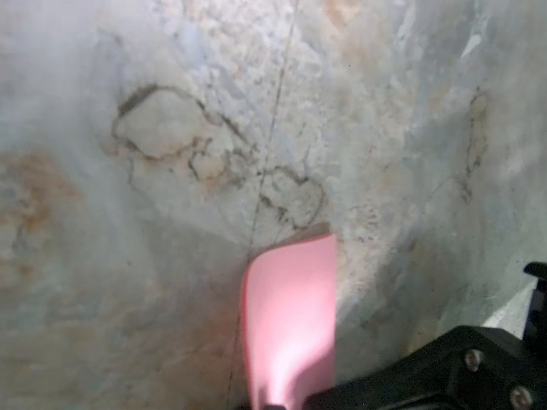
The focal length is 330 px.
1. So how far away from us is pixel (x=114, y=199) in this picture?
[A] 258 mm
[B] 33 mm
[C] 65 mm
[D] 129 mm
C
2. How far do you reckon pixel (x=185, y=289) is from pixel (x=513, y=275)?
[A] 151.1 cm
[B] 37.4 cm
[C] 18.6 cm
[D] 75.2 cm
C
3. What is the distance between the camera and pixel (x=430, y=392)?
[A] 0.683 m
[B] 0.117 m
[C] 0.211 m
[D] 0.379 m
B
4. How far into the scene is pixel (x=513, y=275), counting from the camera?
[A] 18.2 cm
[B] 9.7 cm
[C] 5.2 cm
A
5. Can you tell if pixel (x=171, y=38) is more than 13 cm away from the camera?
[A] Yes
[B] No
B
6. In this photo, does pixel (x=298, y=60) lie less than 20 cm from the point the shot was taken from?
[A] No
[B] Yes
B
